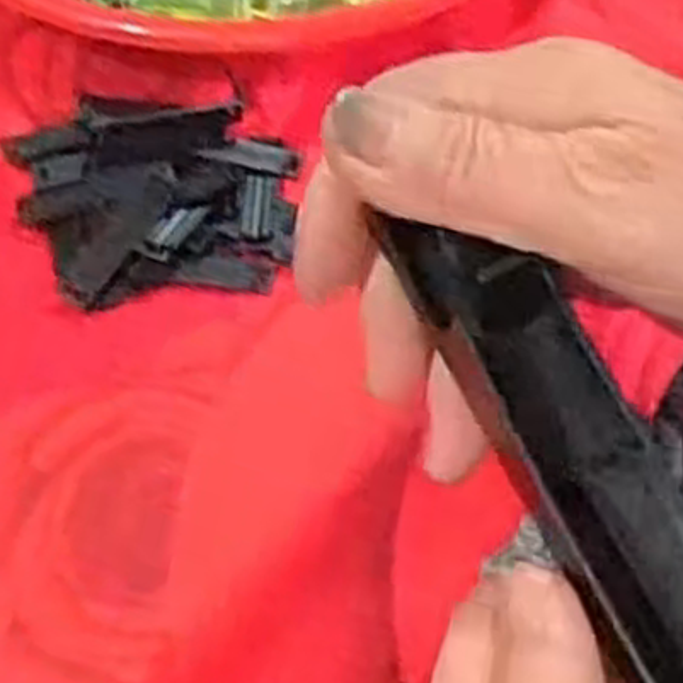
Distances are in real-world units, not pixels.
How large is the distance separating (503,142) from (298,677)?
16.1cm

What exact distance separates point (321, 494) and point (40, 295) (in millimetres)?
102

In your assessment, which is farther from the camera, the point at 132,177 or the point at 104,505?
the point at 132,177

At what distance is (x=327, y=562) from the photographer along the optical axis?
352 mm

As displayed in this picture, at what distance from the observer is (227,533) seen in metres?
0.350

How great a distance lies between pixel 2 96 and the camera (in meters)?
0.431

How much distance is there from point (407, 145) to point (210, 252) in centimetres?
13.5

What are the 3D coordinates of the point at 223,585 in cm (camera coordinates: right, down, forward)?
(-2.9, 6.1, 34.4)

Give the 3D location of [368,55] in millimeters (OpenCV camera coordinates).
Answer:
(9, -92, 423)

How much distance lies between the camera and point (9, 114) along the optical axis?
0.426m

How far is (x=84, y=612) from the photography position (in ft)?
1.110

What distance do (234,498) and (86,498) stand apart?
0.123 feet

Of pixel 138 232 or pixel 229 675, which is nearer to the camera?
pixel 229 675

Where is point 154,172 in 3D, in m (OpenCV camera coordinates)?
(-0.056, -0.051, 0.401)

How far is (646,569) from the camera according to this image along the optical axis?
268 mm

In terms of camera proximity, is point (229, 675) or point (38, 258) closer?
point (229, 675)

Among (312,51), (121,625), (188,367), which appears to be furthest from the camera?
(312,51)

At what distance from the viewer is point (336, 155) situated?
270 millimetres

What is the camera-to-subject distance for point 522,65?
0.883 ft

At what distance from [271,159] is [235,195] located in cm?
1.8

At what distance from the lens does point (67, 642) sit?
13.18 inches

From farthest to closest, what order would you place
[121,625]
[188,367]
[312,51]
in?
[312,51] > [188,367] > [121,625]
